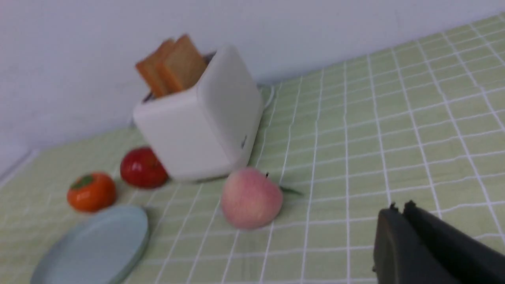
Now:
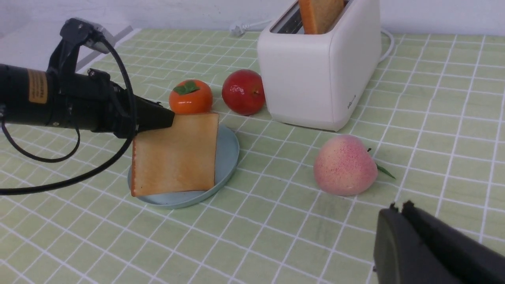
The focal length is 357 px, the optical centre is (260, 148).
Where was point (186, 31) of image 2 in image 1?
[85, 137]
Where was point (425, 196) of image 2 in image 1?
[333, 199]
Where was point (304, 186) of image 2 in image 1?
[222, 233]
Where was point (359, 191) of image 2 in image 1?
[272, 216]
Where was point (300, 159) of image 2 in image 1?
[213, 210]
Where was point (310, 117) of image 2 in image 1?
[210, 166]
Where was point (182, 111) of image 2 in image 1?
[82, 205]
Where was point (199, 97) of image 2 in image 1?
[97, 185]
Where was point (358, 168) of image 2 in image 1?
[260, 192]
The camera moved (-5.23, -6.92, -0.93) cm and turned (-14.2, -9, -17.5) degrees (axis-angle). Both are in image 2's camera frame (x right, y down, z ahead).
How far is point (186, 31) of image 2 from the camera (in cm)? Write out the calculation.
Match in image 1: (85, 137)
Lens distortion: small
With the camera's turn undone = (85, 137) rotated by (14.2, 9, 17.5) degrees = (166, 6)
Shift in y = 6 - 31 = -25 px
Pixels from centre = 6 - 148 = -142 px
Depth = (focal length × move down - pixels from centre × move ahead) / shift = (357 × (-6.92) - (-142) × (-0.93)) / (-25) = (-2470.44 - 132.06) / (-25) = -2602.5 / (-25) = 104.1 cm
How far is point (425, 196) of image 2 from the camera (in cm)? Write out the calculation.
Match in image 1: (333, 199)
Lens distortion: small
With the camera's turn undone = (333, 199) rotated by (14.2, 9, 17.5) degrees = (386, 141)
Shift in y = 141 - 196 = -55 px
Pixels from centre = 141 - 148 = -7 px
Depth = (focal length × move down - pixels from centre × move ahead) / shift = (357 × (-6.92) - (-7) × (-0.93)) / (-55) = (-2470.44 - 6.51) / (-55) = -2476.95 / (-55) = 45.0 cm
